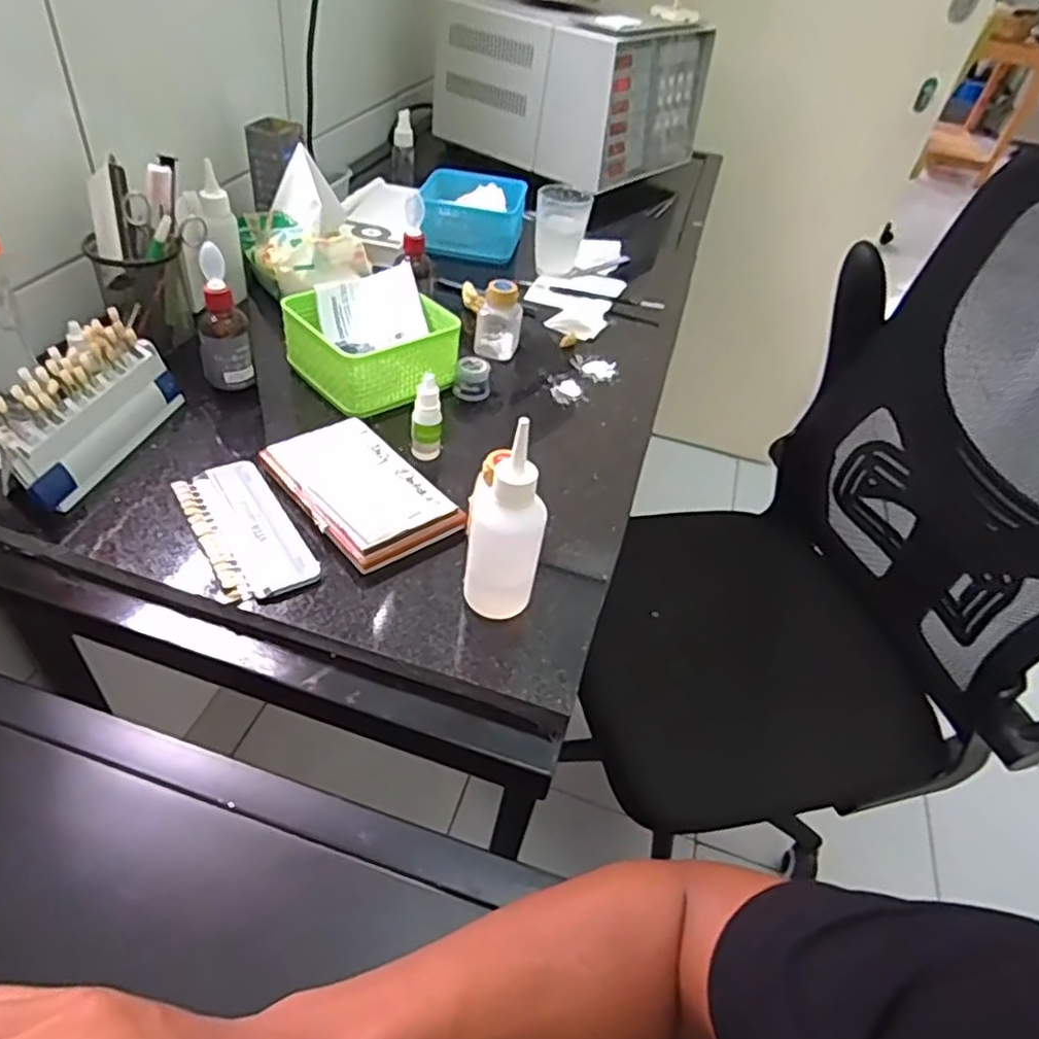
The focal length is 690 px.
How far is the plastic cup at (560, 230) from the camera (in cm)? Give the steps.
Endpoints: (565, 186), (556, 277)
Physical size ≈ 11.6 cm
Size in pixels = √((565 - 556)² + (277 - 186)²) = 91 px
Depth = focal length × physical size / size in pixels = 690 × 11.6 / 91 = 88.0 cm
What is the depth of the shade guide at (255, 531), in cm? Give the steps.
Endpoints: (217, 466), (279, 598)
Physical size ≈ 10.9 cm
Size in pixels = √((279 - 217)² + (598 - 466)²) = 146 px
Depth = focal length × physical size / size in pixels = 690 × 10.9 / 146 = 51.5 cm
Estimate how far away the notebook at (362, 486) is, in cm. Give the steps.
Endpoints: (259, 454), (464, 526)
Physical size ≈ 17.2 cm
Size in pixels = √((464 - 259)² + (526 - 454)²) = 217 px
Depth = focal length × physical size / size in pixels = 690 × 17.2 / 217 = 54.7 cm
